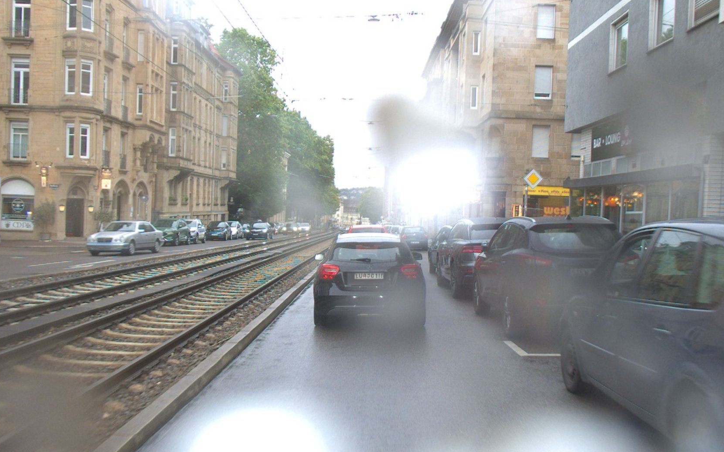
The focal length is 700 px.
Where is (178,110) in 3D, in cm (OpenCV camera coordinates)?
(-1477, -889, 5615)

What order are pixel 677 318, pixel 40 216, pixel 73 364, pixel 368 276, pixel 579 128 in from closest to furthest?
pixel 677 318 → pixel 73 364 → pixel 368 276 → pixel 579 128 → pixel 40 216

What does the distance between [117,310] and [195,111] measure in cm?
5549

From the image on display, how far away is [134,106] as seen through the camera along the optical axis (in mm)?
47525

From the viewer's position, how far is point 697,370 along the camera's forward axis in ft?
13.6

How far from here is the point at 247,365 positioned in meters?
7.93

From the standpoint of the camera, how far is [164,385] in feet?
22.8

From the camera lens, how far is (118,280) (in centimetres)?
1820

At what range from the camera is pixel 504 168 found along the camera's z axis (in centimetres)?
3965

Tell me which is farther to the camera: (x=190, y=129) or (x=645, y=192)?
(x=190, y=129)

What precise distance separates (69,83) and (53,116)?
5.18m

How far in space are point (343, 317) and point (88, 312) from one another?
4.23 m

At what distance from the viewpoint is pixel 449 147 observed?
56473 millimetres

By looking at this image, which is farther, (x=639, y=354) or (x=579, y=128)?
(x=579, y=128)

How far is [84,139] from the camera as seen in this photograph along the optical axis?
43925mm

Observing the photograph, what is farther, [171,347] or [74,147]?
[74,147]

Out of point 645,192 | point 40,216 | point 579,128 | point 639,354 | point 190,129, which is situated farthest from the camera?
point 190,129

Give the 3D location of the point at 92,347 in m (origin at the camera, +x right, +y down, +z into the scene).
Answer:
(-3.61, 1.55, 9.32)

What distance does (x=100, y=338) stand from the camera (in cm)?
982

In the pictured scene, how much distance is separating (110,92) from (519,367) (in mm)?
40860

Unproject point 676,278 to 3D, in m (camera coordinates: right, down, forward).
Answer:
(2.09, 0.33, 4.70)

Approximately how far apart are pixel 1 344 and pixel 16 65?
36.7 metres

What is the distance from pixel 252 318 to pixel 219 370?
449 cm
